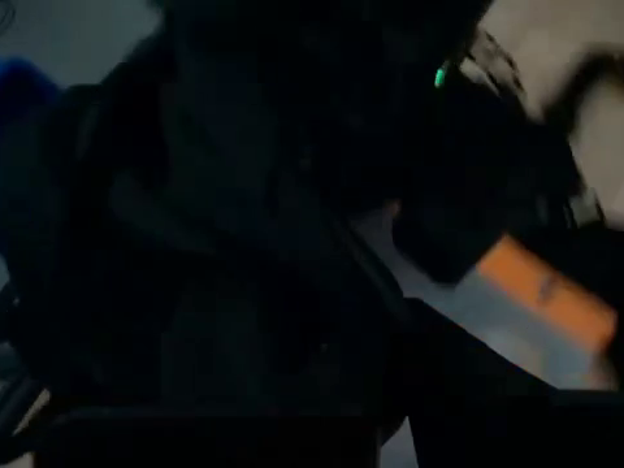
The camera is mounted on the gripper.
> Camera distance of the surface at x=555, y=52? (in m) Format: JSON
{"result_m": 0.390}
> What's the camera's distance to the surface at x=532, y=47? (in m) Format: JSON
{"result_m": 0.396}
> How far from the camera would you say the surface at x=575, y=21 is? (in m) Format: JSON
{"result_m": 0.400}
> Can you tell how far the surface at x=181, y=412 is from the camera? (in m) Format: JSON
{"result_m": 0.035}
